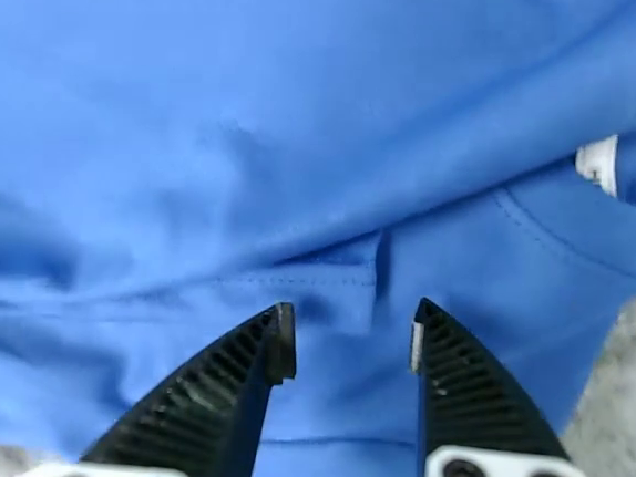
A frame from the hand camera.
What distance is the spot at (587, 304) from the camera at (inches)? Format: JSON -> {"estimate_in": 4.9}
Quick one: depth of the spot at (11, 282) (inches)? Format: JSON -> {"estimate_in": 5.5}
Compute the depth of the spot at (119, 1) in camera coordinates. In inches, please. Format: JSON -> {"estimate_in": 5.0}
